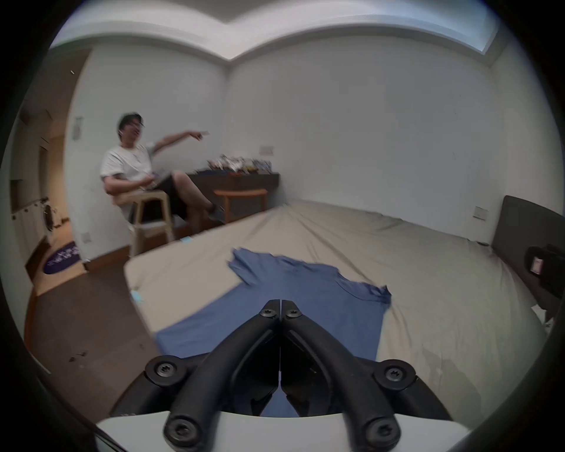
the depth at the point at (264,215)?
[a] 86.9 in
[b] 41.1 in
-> [b]
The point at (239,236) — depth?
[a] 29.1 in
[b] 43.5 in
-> [a]
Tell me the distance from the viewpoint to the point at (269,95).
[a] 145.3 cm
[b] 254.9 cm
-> [a]
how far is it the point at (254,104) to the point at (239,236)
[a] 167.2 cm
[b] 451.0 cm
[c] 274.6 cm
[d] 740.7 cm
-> [a]
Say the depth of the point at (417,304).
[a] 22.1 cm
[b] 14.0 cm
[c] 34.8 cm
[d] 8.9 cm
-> [c]
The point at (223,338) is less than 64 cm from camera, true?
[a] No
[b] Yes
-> [b]
